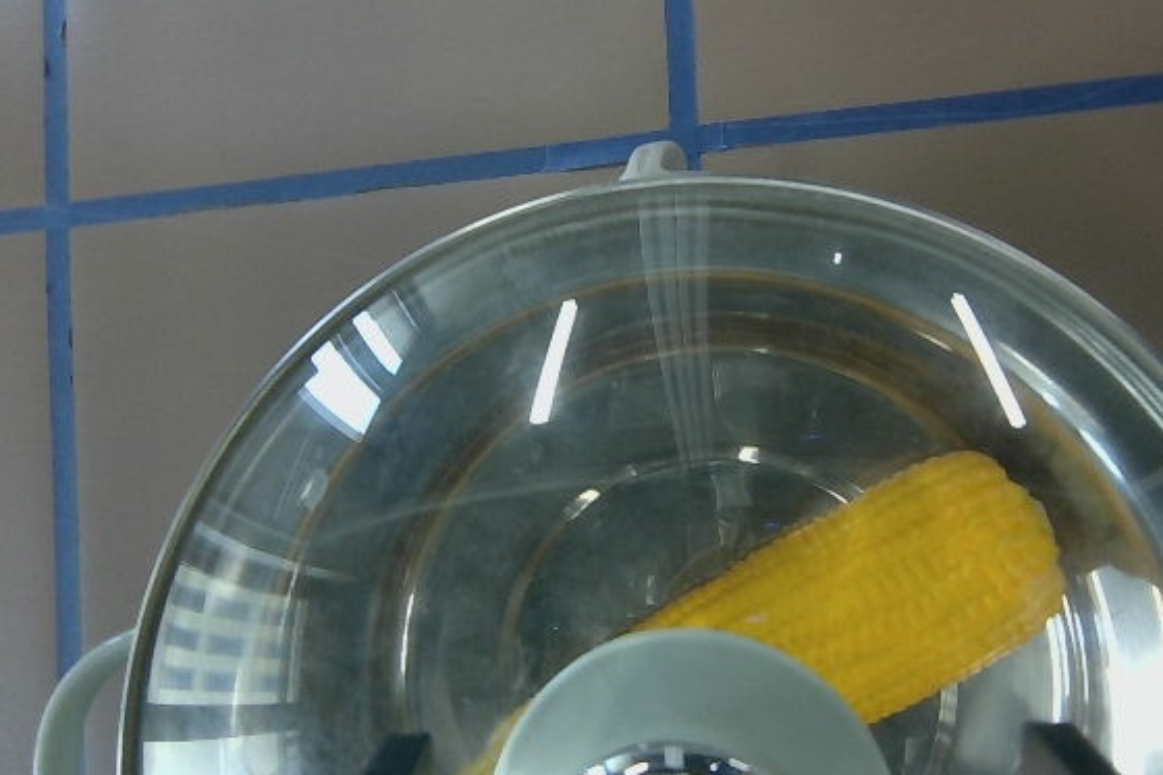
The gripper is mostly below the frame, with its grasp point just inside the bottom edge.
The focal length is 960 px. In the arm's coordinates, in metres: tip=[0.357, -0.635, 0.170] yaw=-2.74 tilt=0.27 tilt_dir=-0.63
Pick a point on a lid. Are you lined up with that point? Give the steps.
Lid: pixel (738, 345)
Going straight down, the gripper lands at: (721, 747)
Offset right in the picture: about 0.001 m
Offset up in the picture: about 0.083 m
Picture right, in the arm's axes = (cos(yaw), sin(yaw)) = (cos(-2.74), sin(-2.74)) = (-0.920, -0.391)
Picture up, in the arm's axes = (-sin(yaw), cos(yaw)) = (0.391, -0.920)
Move = offset right * picture right + offset up * picture up = 0.001 * (-0.920, -0.391) + 0.083 * (0.391, -0.920) = (0.032, -0.077) m
Goal = tip + move = (0.357, -0.635) + (0.032, -0.077) = (0.389, -0.712) m
Length of the move = sqrt(0.032^2 + (-0.077)^2) = 0.083 m
Lined up (within 0.02 m)? 0.083 >= 0.02, so no
